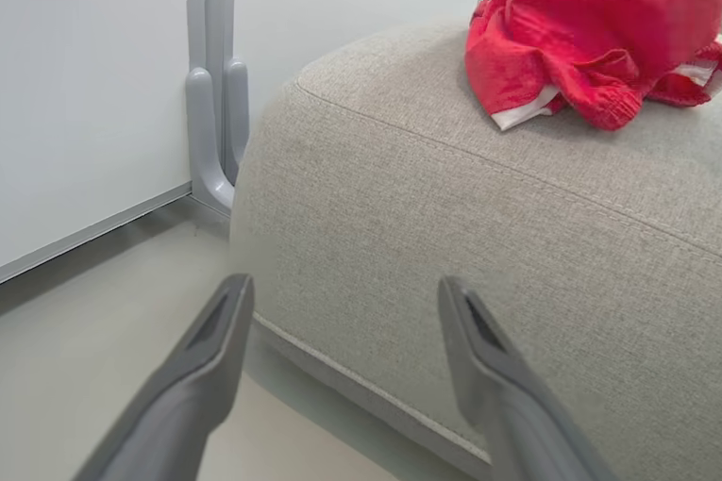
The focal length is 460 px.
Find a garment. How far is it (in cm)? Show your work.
Position in the image: (598, 14)
Opposite edges: (469, 35), (715, 35)
Span in pixels = 715 - 469 = 246 px
Physical span ≈ 15.2 cm
Distance from the camera = focal length * physical span / span in pixels = 460 * 15.2 / 246 = 28.4 cm
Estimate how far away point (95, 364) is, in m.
0.50
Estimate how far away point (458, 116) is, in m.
0.31
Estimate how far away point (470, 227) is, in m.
0.29
